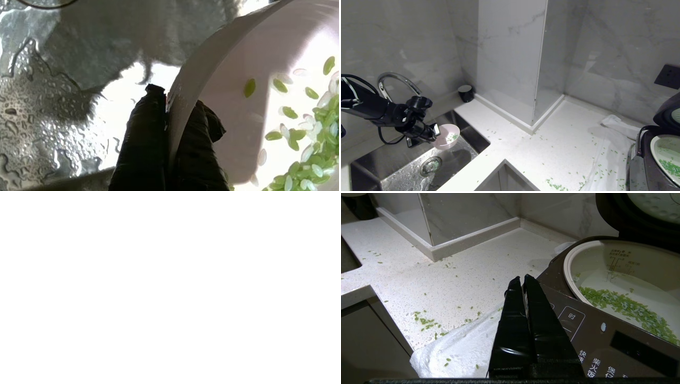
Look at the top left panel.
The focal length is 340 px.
Pick the nearer of the point at (7, 147) and the point at (289, 121).
The point at (289, 121).

Pick the nearer of the point at (10, 151) and the point at (313, 157).
The point at (313, 157).

Where along the depth axis is the point at (69, 151), counting from the camera? Don't use digits.
Forty-four centimetres.

What is the true 3D distance from the point at (7, 147) to the point at (97, 34)? Don't use digits.
Nineteen centimetres.

